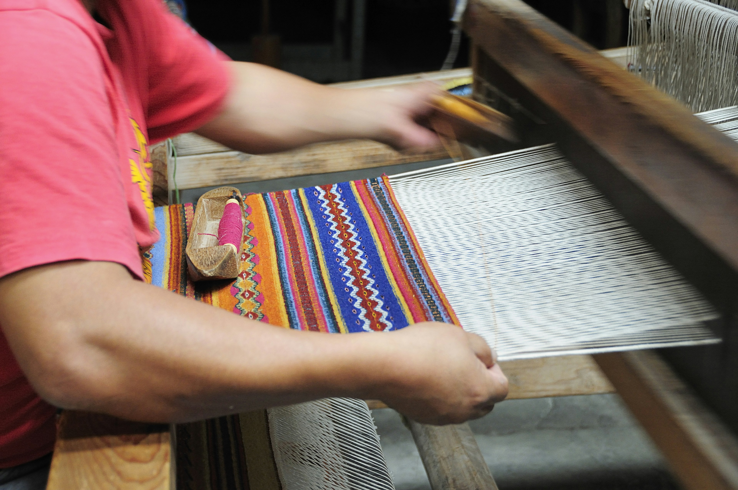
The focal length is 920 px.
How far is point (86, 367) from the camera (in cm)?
85.0
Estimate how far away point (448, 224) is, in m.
1.292
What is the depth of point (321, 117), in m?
1.305
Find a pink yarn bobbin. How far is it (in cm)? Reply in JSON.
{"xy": [231, 225], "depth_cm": 131.7}
